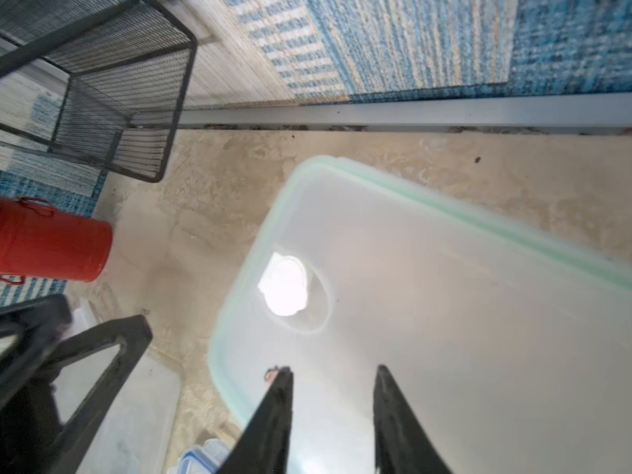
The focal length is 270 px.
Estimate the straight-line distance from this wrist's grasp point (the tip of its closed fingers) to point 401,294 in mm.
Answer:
103

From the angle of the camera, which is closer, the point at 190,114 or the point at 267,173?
the point at 267,173

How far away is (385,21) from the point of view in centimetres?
18.0

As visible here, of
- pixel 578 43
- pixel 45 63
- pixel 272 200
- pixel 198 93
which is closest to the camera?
pixel 578 43

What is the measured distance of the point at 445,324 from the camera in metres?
0.164

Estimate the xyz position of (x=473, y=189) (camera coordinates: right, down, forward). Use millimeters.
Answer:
(106, -30, 172)

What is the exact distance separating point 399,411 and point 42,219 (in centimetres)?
49.4

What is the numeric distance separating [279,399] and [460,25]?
0.705ft

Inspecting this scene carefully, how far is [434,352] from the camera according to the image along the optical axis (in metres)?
0.164

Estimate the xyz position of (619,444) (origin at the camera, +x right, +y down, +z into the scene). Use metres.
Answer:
(0.141, 0.090, 0.116)

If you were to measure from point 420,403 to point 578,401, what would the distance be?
3.10 inches

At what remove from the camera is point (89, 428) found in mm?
125

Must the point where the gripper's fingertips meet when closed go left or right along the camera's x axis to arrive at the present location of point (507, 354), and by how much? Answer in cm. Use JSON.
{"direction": "right", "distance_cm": 10.2}

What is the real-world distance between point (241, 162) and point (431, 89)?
0.675ft

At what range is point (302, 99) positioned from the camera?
29.2cm

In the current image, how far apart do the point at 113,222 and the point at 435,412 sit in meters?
0.501

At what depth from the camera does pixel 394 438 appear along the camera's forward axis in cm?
6.7

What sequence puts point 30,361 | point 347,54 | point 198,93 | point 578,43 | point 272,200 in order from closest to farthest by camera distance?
point 30,361 → point 578,43 → point 347,54 → point 272,200 → point 198,93

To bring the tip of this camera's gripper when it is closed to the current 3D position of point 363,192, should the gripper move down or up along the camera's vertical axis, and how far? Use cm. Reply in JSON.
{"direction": "up", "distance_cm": 8.4}

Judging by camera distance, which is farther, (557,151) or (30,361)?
(557,151)

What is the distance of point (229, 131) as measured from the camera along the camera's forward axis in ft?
1.099

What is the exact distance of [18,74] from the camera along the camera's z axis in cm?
44.4

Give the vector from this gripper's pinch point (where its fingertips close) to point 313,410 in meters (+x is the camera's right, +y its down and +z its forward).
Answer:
(-0.008, 0.069, 0.103)

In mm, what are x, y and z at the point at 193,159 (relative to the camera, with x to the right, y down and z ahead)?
(-160, -96, 363)

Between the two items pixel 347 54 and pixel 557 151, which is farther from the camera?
pixel 347 54

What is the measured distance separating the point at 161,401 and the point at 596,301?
1.206ft

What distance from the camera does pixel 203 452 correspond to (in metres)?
0.242
